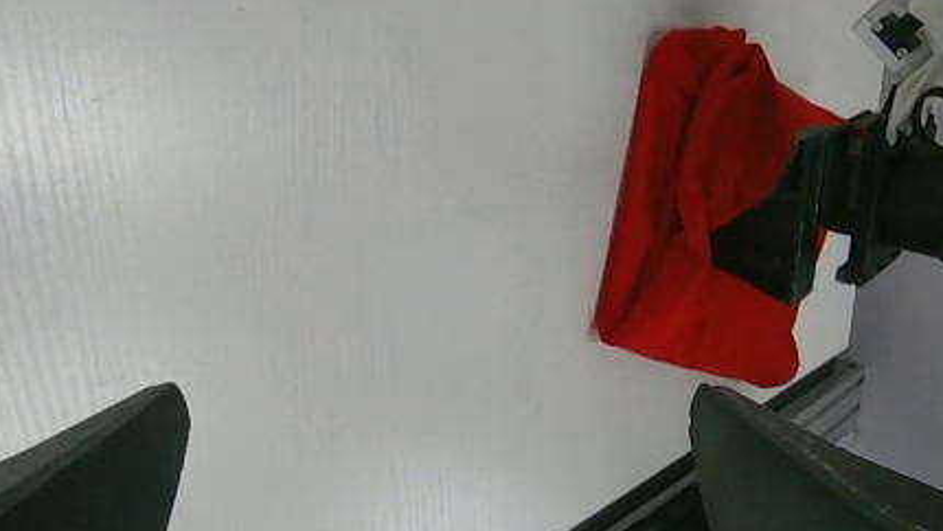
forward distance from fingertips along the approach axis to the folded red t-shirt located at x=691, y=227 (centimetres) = 27.1
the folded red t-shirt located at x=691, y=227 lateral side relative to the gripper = right
